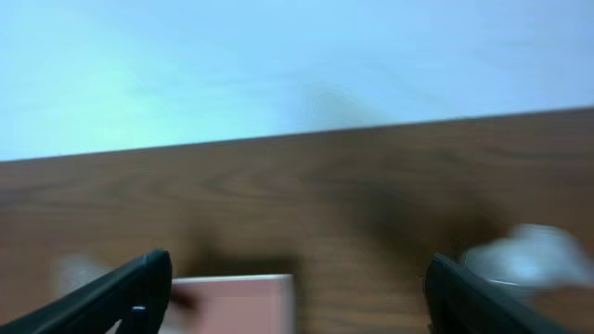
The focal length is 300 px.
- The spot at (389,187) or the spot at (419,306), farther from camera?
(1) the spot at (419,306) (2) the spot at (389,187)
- (2)
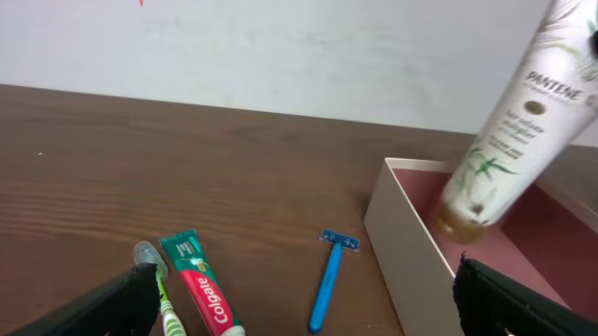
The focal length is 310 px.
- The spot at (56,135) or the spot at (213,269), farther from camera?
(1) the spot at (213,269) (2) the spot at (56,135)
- (2)
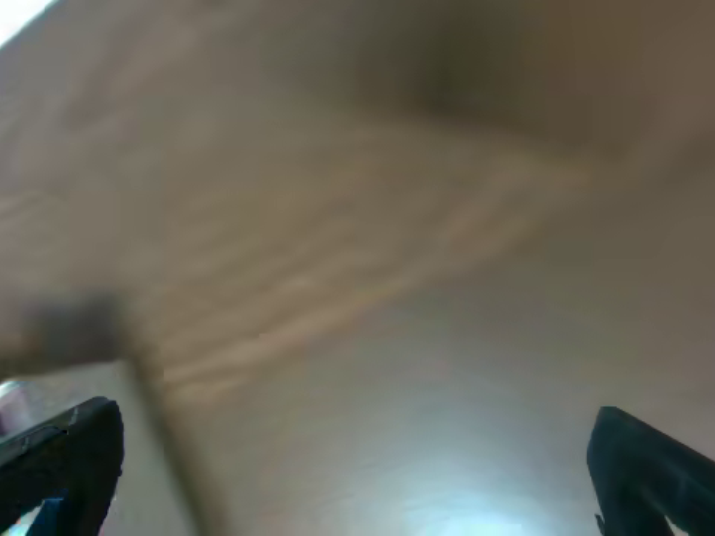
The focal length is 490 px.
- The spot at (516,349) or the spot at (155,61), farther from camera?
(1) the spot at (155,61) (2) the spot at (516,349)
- (1)
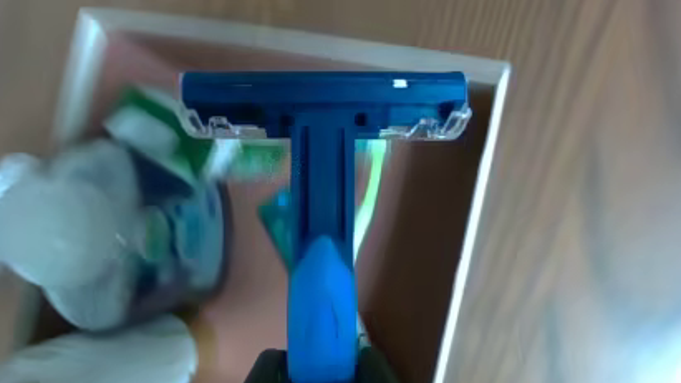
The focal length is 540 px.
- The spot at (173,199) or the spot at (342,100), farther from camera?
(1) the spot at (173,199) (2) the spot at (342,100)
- (1)
